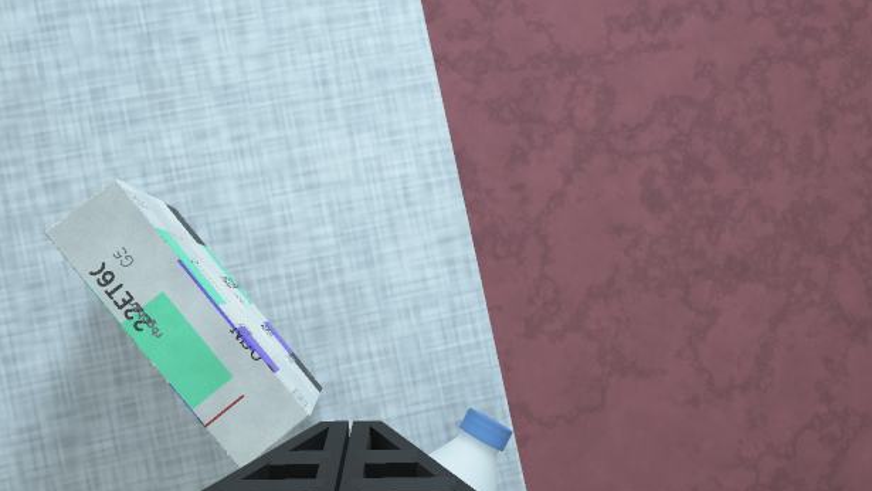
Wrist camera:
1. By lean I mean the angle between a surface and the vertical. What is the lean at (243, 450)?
90 deg
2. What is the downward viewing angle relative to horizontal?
83 deg
